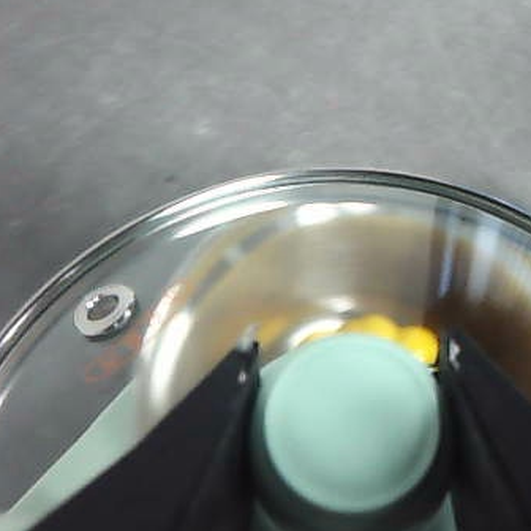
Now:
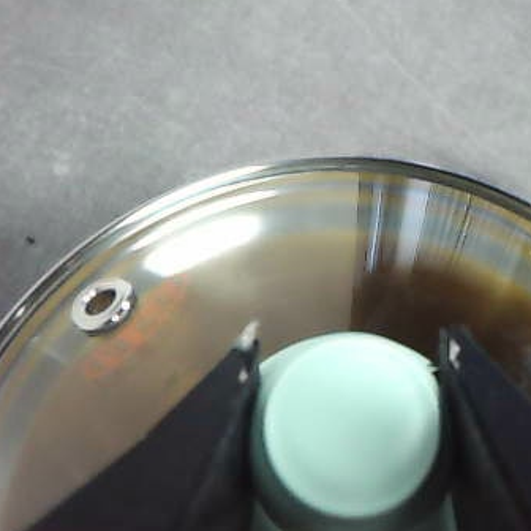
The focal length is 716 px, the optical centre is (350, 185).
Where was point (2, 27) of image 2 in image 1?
[174, 13]
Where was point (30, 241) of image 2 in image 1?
[168, 179]
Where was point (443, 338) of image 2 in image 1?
on the gripper
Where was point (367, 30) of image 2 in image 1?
[452, 71]
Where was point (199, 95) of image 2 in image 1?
[313, 95]
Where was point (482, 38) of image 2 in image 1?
out of view
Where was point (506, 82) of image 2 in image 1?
out of view
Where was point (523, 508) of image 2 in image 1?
on the gripper
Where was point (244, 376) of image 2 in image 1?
on the gripper
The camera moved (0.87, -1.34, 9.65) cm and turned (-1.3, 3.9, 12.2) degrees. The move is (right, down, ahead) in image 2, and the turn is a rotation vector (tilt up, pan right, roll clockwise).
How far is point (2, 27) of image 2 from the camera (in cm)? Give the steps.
In image 1: (174, 13)
Lens distortion: small
Corrected for the turn = (174, 13) rotated by (1.3, -3.9, -12.2) degrees = (85, 40)
Shift in x = 85 - 2 = 83 px
Pixels from centre = 85 - 350 = -265 px
Depth = (focal length * move right - pixels from centre * move ahead) / shift = (716 * 0.87 - (-265) * 9.65) / 83 = (622.92 - (-2557.25)) / 83 = 3180.17 / 83 = 38.3 cm
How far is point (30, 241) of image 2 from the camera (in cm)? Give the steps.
In image 1: (168, 179)
Lens distortion: small
Corrected for the turn = (168, 179) rotated by (1.3, -3.9, -12.2) degrees = (117, 207)
Shift in x = 117 - 30 = 87 px
Pixels from centre = 117 - 350 = -233 px
Depth = (focal length * move right - pixels from centre * move ahead) / shift = (716 * 0.87 - (-233) * 9.65) / 87 = (622.92 - (-2248.45)) / 87 = 2871.37 / 87 = 33.0 cm
